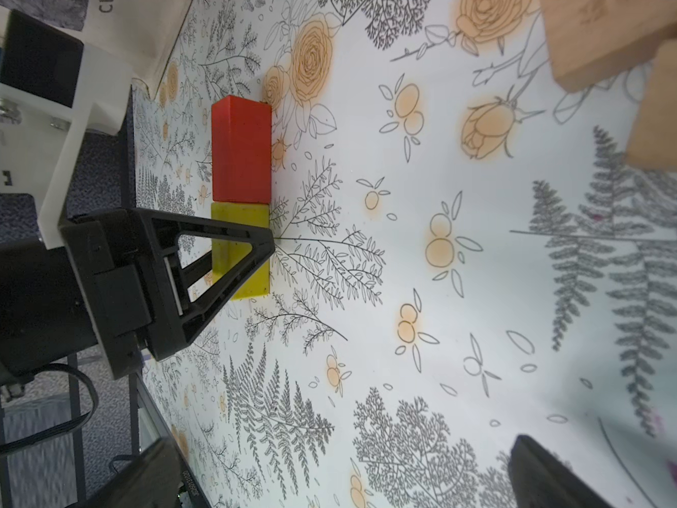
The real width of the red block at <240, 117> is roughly 3.7 centimetres.
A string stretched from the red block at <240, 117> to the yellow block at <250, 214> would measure 5.6 centimetres.
